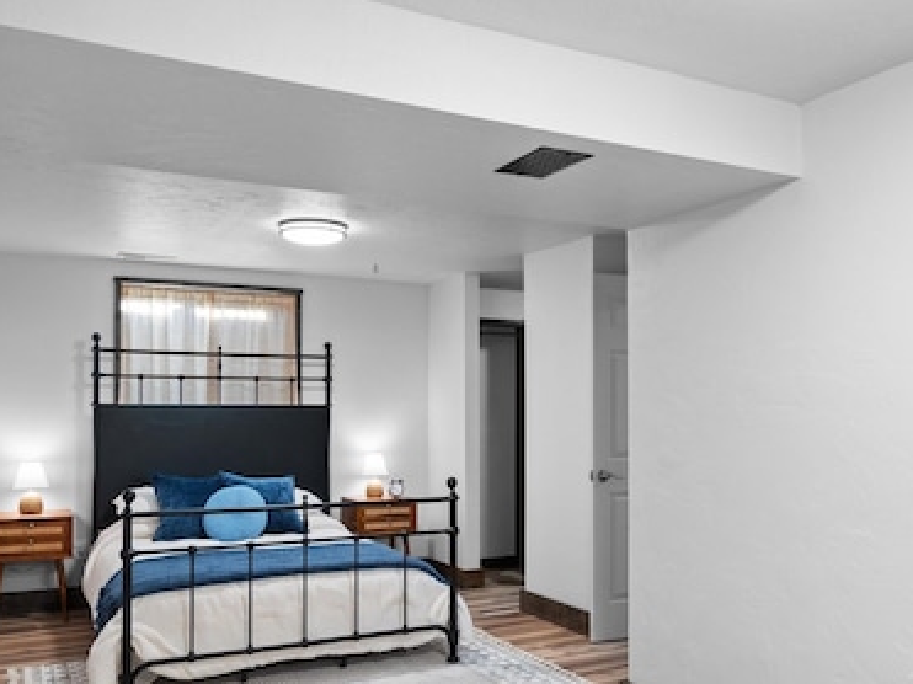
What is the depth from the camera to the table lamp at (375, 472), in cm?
695.7
